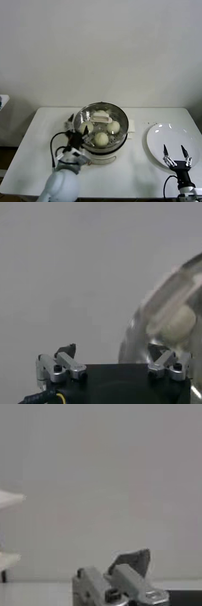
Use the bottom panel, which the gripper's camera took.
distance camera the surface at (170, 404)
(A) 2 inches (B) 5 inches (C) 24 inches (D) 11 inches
(C) 24 inches
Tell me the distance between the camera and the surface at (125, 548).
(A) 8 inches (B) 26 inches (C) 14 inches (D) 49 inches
(B) 26 inches
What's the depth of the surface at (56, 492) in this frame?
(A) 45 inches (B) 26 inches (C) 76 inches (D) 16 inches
(B) 26 inches
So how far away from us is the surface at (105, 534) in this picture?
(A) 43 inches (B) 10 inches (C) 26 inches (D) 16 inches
(C) 26 inches
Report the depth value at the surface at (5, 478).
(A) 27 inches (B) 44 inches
(A) 27 inches
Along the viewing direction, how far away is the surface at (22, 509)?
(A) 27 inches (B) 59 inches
(A) 27 inches
